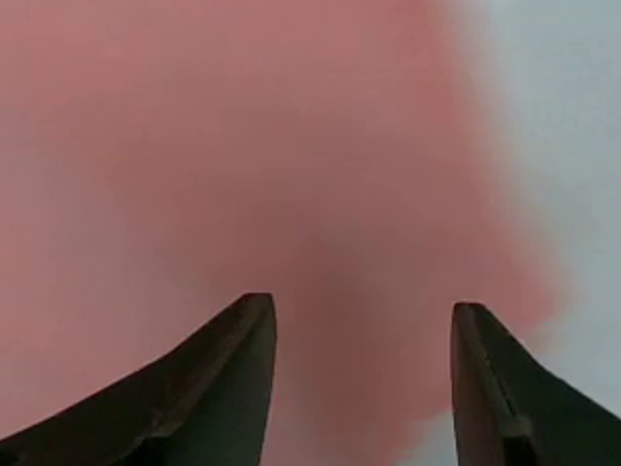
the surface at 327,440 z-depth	28.0 centimetres
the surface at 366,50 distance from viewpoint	24.5 centimetres
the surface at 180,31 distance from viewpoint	24.6 centimetres
